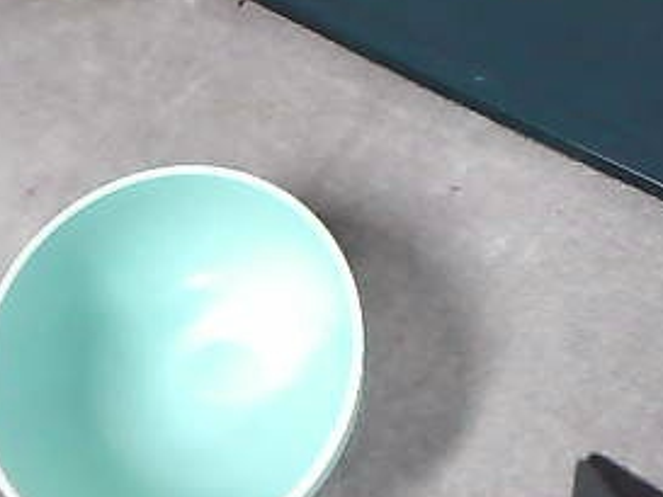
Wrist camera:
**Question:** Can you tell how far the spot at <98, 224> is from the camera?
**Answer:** The camera is 356 millimeters from the spot at <98, 224>.

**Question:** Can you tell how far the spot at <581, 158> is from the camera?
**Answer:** The camera is 366 millimeters from the spot at <581, 158>.

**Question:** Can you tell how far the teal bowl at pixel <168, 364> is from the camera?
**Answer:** The camera is 371 millimeters from the teal bowl at pixel <168, 364>.

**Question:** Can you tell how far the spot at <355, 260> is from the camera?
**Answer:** The camera is 373 millimeters from the spot at <355, 260>.

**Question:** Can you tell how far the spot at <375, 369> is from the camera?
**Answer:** The camera is 357 millimeters from the spot at <375, 369>.

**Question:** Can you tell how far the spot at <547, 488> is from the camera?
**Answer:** The camera is 330 millimeters from the spot at <547, 488>.

